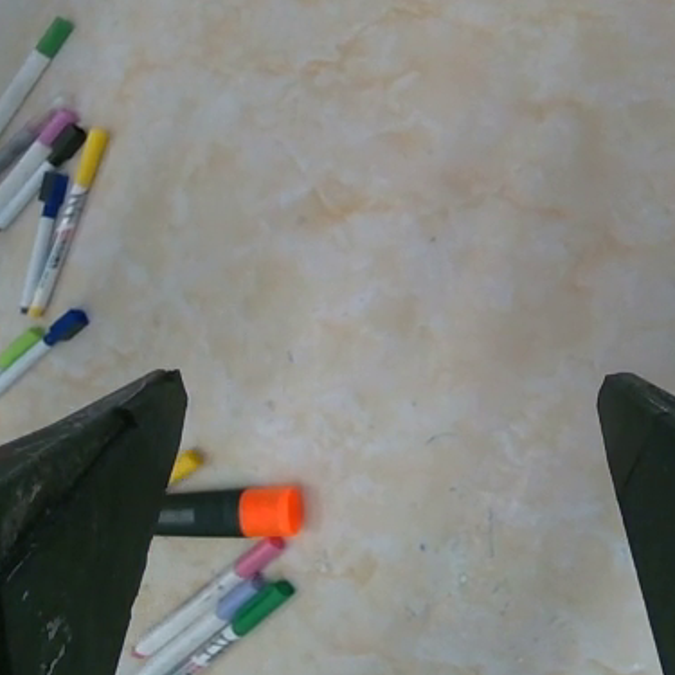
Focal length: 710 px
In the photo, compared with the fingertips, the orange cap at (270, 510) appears lower.
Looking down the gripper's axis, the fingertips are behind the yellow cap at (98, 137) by 12.4 inches.
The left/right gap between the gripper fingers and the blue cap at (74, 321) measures 8.8 inches to the left.
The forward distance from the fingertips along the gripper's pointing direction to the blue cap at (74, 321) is 8.1 inches.
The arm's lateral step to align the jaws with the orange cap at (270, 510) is 2.9 inches to the left.
